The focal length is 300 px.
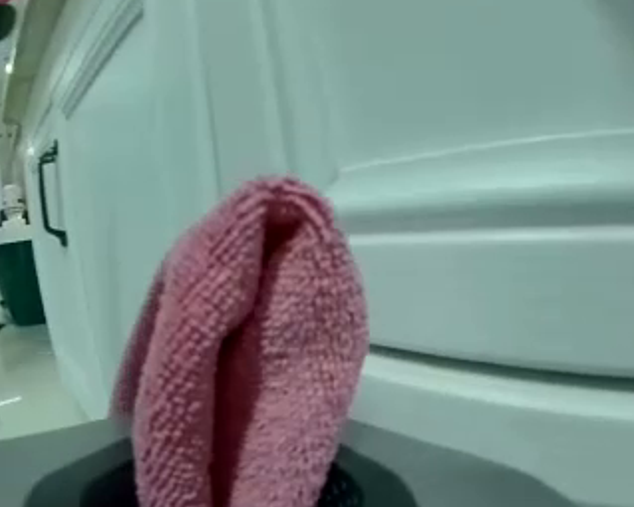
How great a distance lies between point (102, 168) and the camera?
0.182 m

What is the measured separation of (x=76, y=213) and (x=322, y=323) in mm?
292

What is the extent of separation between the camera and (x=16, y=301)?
50.28 inches

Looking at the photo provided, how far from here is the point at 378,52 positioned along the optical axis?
0.077 meters

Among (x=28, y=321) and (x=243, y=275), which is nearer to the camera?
(x=243, y=275)

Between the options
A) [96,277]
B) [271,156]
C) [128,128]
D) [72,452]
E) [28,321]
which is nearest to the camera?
[72,452]

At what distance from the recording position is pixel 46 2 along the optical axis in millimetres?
183

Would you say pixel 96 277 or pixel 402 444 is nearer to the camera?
pixel 402 444

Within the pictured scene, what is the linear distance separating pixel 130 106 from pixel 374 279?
169 millimetres

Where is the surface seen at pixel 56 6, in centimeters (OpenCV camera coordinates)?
(-26.6, -28.9, 19.5)

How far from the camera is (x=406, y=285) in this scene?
8.2 cm

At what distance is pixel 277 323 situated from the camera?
62 millimetres

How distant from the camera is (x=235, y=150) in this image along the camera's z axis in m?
0.103

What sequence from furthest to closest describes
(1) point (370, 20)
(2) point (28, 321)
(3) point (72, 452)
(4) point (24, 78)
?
(2) point (28, 321) → (4) point (24, 78) → (1) point (370, 20) → (3) point (72, 452)

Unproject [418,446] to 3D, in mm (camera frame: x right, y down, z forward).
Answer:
(30, 51, 75)

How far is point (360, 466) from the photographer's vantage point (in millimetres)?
67

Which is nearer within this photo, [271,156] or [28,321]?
[271,156]

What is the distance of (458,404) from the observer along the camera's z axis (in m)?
0.078

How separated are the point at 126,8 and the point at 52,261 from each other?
37.9cm

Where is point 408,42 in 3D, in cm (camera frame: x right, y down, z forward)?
(2.7, -5.4, 7.2)

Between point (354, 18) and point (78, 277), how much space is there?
338 millimetres

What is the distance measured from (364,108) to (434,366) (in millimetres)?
74

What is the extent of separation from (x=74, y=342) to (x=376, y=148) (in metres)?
0.458
